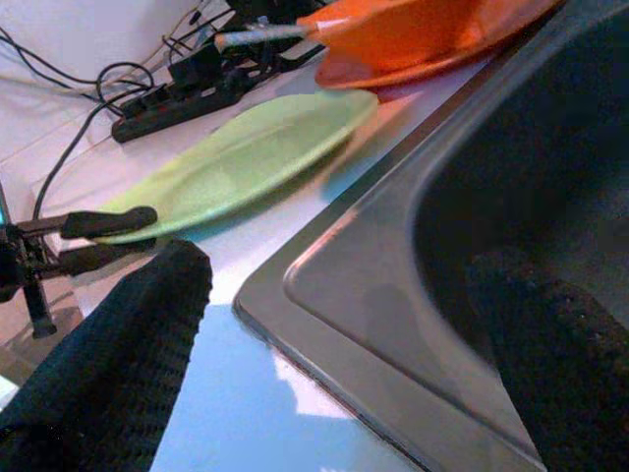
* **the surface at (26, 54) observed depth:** 60.8 centimeters.
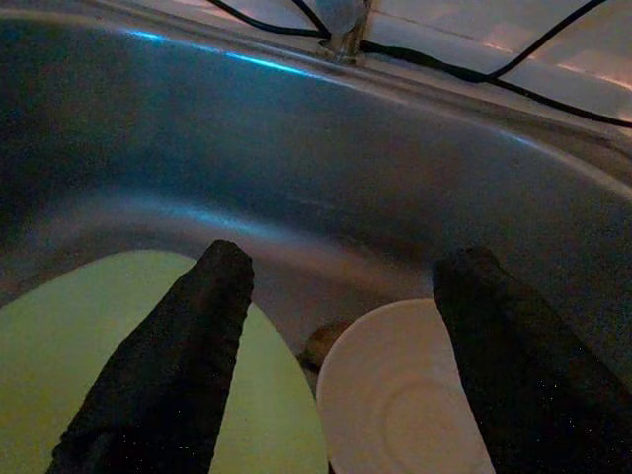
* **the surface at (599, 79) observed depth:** 36.0 centimeters.
